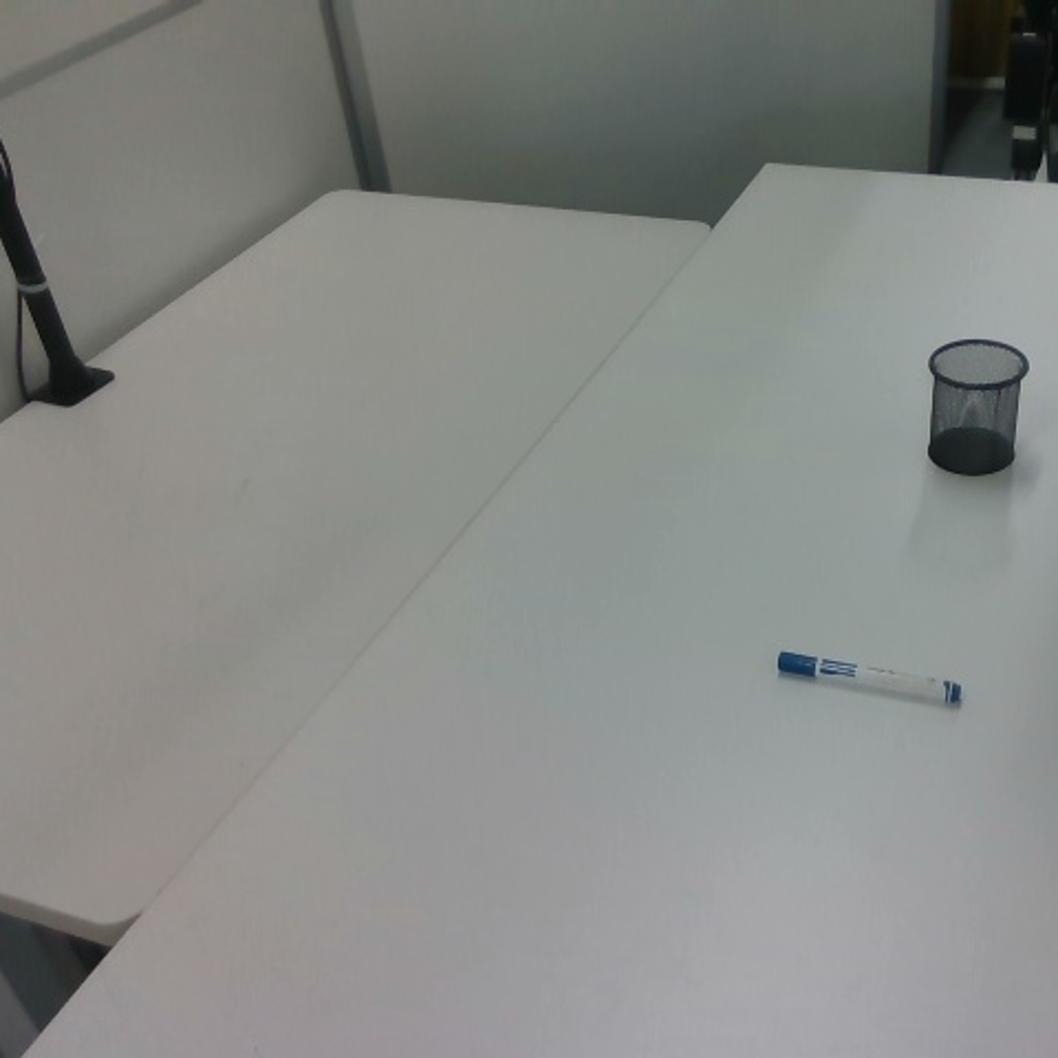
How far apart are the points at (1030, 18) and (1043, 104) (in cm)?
5.9
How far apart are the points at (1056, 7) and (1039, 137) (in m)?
0.090
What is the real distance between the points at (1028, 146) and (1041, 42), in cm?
7.9
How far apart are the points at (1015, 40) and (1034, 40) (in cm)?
1.3
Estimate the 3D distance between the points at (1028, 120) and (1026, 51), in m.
0.047
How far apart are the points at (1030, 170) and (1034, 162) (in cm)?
0.8
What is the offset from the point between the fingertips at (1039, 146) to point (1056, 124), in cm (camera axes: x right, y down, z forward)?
2.1, -2.6, 2.9
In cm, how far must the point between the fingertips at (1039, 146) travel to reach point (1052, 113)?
4.5
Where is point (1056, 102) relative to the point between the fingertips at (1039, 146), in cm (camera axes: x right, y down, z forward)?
1.9, -4.0, 1.8
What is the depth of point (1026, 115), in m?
0.953
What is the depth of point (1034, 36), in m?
0.942
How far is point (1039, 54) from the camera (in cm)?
92.7
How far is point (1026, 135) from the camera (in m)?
0.985
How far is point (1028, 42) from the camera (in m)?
0.928
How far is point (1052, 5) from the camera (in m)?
0.936
